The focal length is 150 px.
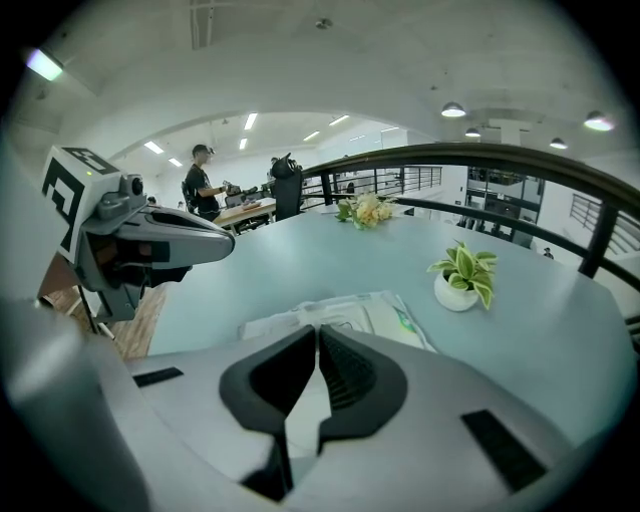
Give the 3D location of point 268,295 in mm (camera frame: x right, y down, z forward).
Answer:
(-90, 69, 253)

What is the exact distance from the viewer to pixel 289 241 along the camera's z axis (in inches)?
18.28

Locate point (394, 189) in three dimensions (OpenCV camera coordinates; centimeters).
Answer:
(234.0, -208.8, 420.6)

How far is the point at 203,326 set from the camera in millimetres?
201

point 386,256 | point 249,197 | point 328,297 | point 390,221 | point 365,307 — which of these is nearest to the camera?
point 365,307

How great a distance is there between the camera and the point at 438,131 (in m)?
3.376

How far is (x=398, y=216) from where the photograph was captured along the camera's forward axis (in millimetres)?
510

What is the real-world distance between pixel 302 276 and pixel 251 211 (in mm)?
1437

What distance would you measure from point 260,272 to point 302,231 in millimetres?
244

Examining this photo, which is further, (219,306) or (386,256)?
(386,256)

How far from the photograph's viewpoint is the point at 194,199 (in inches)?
56.06

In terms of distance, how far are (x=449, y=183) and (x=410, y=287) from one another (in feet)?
23.013

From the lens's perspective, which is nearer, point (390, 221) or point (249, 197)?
point (390, 221)

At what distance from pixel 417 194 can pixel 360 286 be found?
5551 millimetres

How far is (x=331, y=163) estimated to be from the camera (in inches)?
34.09

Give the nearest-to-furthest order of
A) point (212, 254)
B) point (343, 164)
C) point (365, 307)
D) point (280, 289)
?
1. point (212, 254)
2. point (365, 307)
3. point (280, 289)
4. point (343, 164)

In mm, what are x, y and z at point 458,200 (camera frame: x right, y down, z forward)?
(5529, -2197, 4511)

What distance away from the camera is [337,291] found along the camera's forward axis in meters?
0.236

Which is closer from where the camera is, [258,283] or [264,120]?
[258,283]

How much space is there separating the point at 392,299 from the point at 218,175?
6.337 metres

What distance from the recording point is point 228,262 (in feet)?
1.325

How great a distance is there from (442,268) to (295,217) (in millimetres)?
668

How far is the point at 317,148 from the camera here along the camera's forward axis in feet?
17.517
